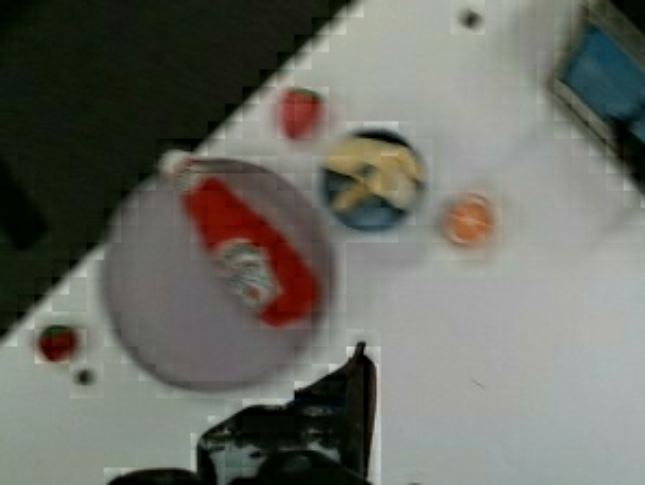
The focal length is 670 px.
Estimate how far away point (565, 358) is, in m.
0.650
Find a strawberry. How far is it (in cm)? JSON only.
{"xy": [301, 102], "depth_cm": 63.6}
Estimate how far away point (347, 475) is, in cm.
10.0
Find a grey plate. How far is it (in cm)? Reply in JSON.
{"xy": [195, 341], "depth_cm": 66.7}
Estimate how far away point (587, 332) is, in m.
0.651
